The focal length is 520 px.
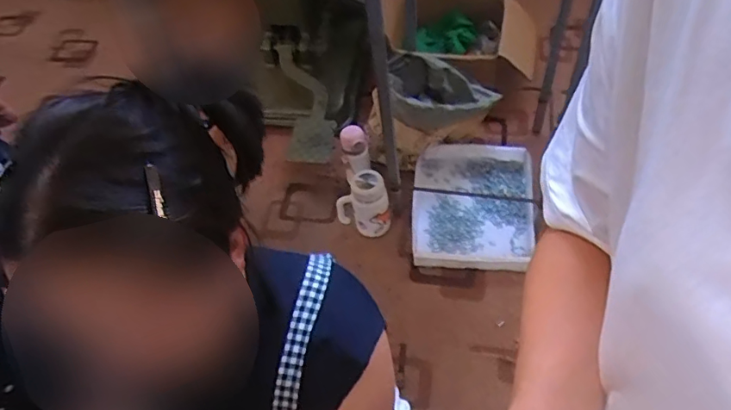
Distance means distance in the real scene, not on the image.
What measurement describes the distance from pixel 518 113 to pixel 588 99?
136.0 centimetres

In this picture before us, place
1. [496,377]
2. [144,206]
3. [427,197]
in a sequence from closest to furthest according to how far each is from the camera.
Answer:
[144,206]
[496,377]
[427,197]

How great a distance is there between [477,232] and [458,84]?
0.45 metres

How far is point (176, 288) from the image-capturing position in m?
0.43

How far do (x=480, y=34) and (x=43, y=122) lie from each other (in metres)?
1.49

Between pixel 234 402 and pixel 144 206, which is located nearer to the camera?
pixel 144 206

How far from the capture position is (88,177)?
34.6cm

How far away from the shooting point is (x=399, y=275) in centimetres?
142.7

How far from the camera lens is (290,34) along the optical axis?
5.636ft

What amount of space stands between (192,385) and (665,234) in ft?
1.43

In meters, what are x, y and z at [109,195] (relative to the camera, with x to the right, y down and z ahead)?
(-0.171, -0.006, 0.349)

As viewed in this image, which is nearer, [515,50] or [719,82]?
[719,82]

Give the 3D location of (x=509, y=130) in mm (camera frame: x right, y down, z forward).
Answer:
(450, -232, 1628)

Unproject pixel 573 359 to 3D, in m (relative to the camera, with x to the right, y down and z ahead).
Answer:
(0.122, 0.091, 0.307)

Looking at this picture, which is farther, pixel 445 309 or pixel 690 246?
pixel 445 309

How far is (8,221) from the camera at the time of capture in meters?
0.36

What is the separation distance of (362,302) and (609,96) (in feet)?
1.29

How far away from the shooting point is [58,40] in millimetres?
2451

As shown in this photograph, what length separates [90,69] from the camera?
2365mm

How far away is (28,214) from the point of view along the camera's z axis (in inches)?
13.77

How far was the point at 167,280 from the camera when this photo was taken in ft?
1.39

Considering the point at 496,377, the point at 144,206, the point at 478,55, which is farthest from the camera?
the point at 478,55

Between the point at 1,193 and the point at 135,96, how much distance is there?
11.6cm
